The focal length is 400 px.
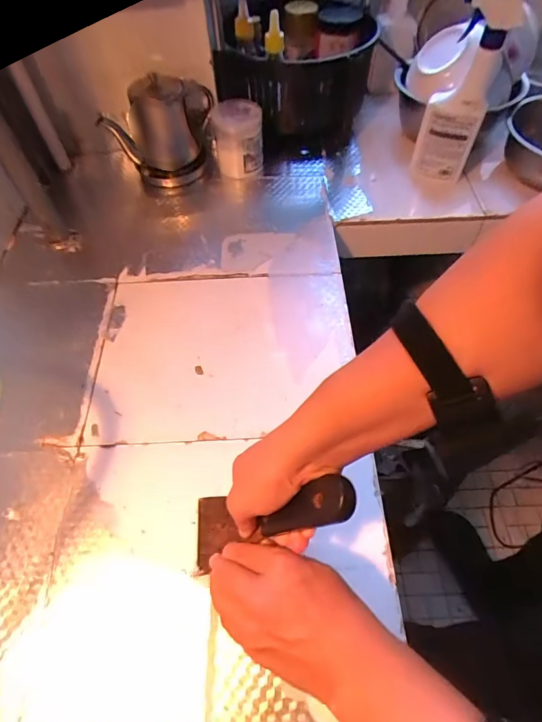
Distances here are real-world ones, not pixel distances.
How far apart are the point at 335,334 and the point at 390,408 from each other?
274 mm

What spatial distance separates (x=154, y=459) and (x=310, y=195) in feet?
1.694

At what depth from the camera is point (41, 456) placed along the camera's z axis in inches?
17.42

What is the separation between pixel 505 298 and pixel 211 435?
0.329 m

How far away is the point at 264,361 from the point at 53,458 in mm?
265

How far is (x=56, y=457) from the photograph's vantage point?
44.3 cm

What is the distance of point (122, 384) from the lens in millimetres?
487

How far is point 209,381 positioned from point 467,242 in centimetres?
52.3

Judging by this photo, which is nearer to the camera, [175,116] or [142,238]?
[175,116]

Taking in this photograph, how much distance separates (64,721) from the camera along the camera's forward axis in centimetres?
32.8

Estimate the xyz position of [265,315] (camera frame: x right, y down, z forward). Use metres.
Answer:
(-0.008, -0.062, 0.550)

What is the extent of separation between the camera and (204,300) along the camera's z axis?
22.27 inches

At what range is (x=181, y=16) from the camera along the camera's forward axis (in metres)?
0.544

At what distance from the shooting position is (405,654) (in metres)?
0.258

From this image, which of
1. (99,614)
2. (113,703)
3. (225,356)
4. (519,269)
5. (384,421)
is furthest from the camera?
(225,356)

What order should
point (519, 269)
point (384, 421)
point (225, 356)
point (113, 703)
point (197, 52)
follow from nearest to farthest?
point (519, 269)
point (384, 421)
point (113, 703)
point (225, 356)
point (197, 52)

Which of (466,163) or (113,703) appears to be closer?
(113,703)

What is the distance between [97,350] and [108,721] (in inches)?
14.76

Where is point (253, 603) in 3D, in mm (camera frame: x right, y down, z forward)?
(-13, 177, 291)

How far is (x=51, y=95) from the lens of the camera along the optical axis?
64.9cm

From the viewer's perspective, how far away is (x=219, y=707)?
1.075ft

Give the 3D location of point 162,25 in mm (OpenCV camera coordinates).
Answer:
(-152, -472, 559)

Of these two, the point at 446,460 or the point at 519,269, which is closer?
the point at 519,269
